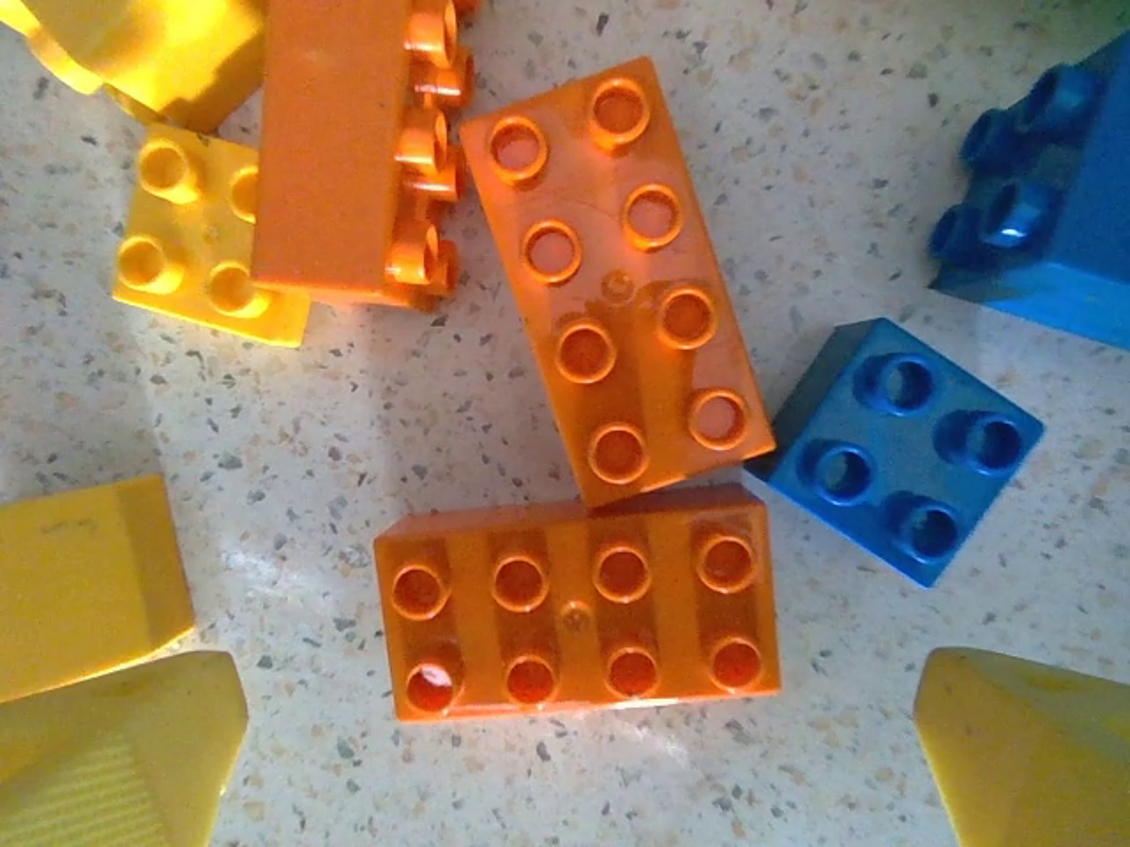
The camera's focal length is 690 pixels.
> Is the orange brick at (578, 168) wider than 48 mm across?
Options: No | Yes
No
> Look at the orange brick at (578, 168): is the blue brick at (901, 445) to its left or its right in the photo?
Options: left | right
right
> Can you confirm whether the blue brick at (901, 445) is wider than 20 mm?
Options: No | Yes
Yes
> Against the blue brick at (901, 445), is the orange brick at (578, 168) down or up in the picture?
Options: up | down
up
